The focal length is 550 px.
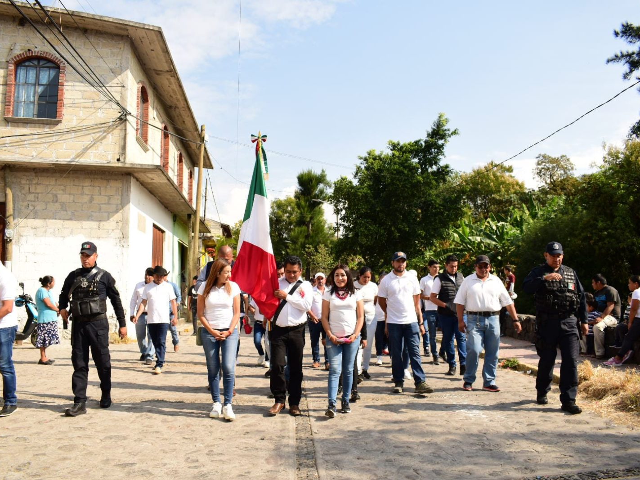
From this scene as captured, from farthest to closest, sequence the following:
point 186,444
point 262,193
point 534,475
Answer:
1. point 262,193
2. point 186,444
3. point 534,475

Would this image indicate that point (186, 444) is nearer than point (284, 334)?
Yes

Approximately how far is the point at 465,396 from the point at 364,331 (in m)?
1.95

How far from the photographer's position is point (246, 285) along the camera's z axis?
24.3 ft

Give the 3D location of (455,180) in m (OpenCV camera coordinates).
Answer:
(11.61, -5.10, 47.09)

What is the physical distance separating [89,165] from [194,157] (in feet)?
41.4

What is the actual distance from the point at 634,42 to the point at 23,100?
51.3ft

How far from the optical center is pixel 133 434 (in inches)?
224

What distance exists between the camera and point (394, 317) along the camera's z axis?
7929 mm

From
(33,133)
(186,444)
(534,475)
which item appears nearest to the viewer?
(534,475)

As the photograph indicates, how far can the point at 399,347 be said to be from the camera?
7875 mm

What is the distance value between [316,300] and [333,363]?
224cm

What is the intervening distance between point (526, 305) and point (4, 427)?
1706 centimetres

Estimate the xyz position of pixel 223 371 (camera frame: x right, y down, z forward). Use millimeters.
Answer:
(-1144, 1566, 6486)

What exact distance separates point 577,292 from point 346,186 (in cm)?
2147

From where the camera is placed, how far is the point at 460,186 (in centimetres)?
2842

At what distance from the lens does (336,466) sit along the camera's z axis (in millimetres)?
4725

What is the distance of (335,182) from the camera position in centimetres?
2875

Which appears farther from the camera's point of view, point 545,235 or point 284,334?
point 545,235

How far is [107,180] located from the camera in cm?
1467

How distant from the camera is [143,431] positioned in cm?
582

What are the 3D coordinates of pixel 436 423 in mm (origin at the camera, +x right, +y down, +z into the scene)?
(1291, 2047, 6103)

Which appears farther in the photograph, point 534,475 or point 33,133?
point 33,133
